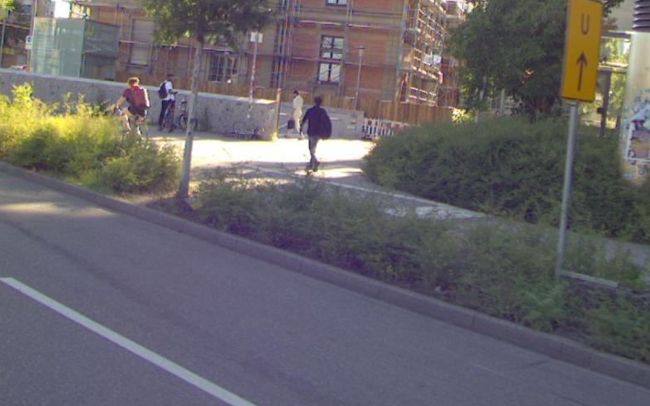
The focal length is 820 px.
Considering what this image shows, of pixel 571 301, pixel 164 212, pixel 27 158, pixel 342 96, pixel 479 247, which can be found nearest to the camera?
pixel 571 301

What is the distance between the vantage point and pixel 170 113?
2576cm

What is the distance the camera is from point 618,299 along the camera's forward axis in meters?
6.91

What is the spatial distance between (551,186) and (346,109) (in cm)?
2891

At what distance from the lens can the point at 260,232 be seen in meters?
9.30

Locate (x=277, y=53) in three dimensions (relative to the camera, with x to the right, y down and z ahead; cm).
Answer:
(-269, -804, 4487)

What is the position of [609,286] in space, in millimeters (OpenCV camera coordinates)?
(2367, 659, 7109)

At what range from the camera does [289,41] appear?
152 feet

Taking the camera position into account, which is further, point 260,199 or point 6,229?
point 260,199

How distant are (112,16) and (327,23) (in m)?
14.4

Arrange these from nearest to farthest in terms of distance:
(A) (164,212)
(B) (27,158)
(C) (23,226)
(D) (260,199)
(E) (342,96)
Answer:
(C) (23,226), (D) (260,199), (A) (164,212), (B) (27,158), (E) (342,96)

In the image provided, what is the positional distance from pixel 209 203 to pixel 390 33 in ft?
118

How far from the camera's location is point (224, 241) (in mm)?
9101

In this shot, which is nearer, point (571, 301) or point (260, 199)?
point (571, 301)

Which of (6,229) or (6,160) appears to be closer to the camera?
(6,229)

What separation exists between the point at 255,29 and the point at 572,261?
571 cm

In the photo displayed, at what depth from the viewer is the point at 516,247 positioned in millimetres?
7670

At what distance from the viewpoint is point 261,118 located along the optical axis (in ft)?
88.9

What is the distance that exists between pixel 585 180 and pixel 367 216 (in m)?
5.75

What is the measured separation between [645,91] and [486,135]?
2.95m

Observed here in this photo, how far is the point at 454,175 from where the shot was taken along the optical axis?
47.7 ft

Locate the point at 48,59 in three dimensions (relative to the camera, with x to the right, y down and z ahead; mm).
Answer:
(-14340, -7061, 40920)

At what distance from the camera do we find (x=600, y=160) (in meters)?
13.4
